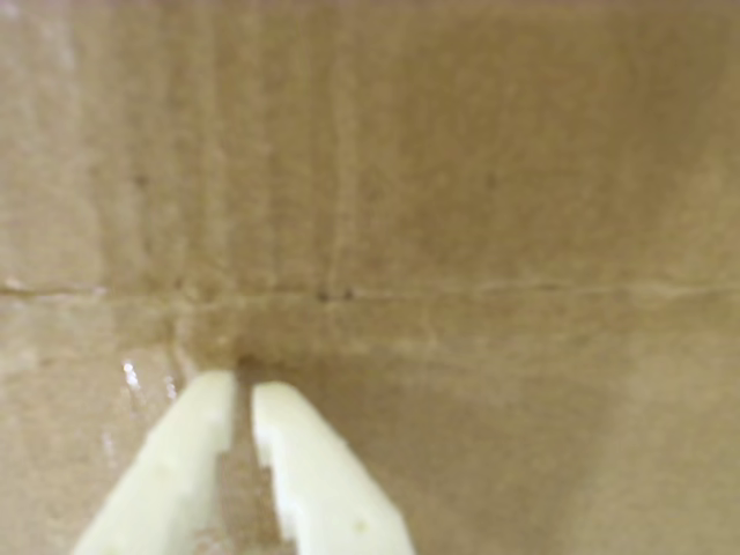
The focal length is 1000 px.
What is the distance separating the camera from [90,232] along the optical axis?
0.313 ft

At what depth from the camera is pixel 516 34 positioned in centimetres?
9.1

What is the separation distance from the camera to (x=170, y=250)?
9.5cm

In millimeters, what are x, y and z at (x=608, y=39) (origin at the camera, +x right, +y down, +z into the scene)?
(22, -22, 92)

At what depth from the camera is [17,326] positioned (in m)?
0.098

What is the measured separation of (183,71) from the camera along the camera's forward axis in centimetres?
9.2

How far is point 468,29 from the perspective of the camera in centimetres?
9.1

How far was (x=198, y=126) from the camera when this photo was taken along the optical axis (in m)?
0.094

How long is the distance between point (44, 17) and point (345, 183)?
31mm

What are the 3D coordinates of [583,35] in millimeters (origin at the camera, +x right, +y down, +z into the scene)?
(20, -22, 92)

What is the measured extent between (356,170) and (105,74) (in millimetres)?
25

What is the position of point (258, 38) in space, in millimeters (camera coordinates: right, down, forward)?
(-10, -21, 91)

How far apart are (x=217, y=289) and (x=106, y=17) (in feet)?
0.089

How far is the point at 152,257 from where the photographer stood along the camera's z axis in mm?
95

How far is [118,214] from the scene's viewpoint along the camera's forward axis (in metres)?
0.096

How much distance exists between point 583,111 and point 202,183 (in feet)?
0.121
